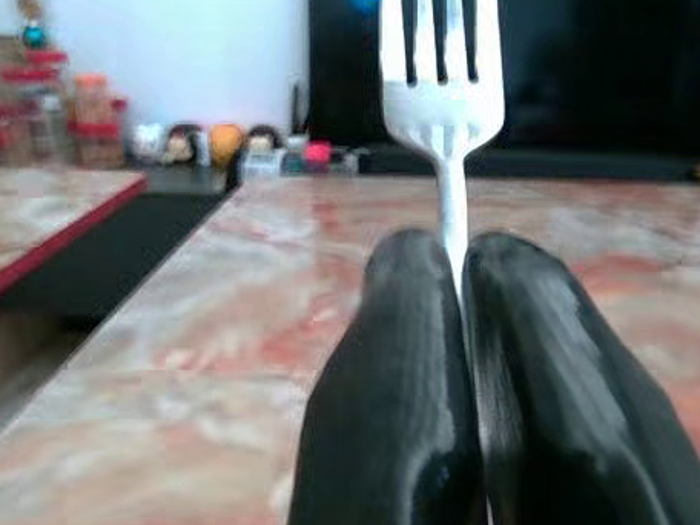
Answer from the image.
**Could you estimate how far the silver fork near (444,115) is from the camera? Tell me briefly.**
Maybe 122 mm.

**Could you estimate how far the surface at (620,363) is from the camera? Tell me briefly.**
Maybe 66 mm.

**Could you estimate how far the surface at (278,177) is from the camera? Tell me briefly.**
Maybe 940 mm.

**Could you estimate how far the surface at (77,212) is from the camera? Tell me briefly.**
Maybe 781 mm.

